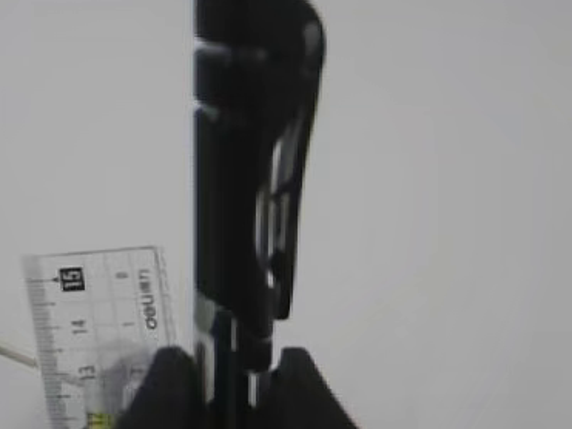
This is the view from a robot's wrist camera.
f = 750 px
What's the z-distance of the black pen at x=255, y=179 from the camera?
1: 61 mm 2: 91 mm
2: 91 mm
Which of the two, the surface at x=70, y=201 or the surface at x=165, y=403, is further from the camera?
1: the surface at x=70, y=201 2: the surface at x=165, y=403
1: the surface at x=70, y=201
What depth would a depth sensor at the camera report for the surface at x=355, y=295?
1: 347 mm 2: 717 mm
1: 347 mm
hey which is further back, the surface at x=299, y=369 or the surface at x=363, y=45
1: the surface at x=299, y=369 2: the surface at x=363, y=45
2: the surface at x=363, y=45
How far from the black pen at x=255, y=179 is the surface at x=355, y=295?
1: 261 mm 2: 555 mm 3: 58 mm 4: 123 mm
1: 261 mm
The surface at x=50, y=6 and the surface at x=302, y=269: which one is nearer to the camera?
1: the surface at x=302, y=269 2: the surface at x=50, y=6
1: the surface at x=302, y=269
